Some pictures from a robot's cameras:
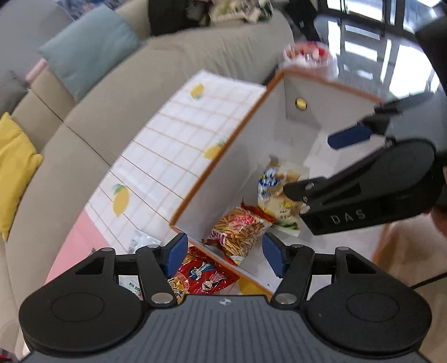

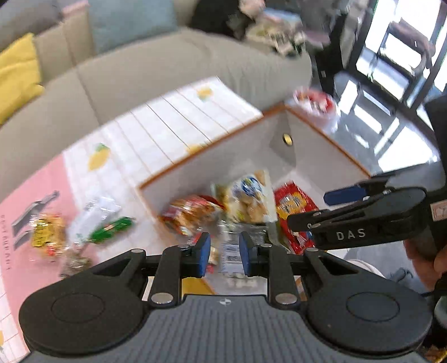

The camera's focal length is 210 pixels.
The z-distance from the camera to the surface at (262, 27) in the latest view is 81.7 cm.
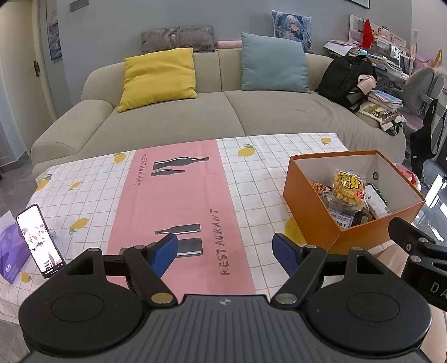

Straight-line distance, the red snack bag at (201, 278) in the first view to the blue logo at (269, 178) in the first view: 16.2 cm.
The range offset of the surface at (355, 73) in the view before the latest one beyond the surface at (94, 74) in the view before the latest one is 95.4 cm.
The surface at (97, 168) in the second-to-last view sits 39.7 cm from the camera.
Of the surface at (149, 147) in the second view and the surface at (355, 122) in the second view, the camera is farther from the surface at (355, 122) in the second view.
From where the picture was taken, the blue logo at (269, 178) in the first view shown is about 27.5 cm away.
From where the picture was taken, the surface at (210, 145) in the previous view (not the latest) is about 29.2 cm away.
